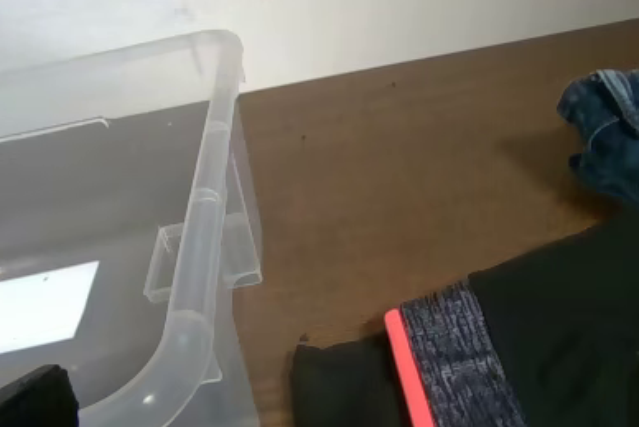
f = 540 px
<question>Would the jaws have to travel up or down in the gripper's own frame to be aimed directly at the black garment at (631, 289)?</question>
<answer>It's down in the gripper's frame.</answer>
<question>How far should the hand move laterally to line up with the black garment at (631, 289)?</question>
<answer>Looks like 13.4 cm right.</answer>
